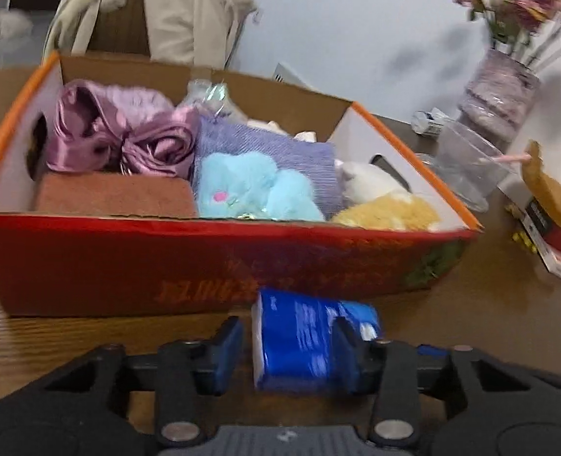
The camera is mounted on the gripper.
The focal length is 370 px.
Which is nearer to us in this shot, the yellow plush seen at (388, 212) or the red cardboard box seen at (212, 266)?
The red cardboard box is closer.
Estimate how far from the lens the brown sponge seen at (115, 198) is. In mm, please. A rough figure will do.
Depth: 193 mm.
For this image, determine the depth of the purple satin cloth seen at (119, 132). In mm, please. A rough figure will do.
About 232 mm.
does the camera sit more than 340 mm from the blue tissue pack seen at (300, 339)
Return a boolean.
false
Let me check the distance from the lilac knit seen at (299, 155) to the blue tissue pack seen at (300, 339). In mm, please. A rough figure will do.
They're about 157 mm apart.
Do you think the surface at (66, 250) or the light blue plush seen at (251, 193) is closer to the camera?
It looks like the surface at (66, 250) is nearer.
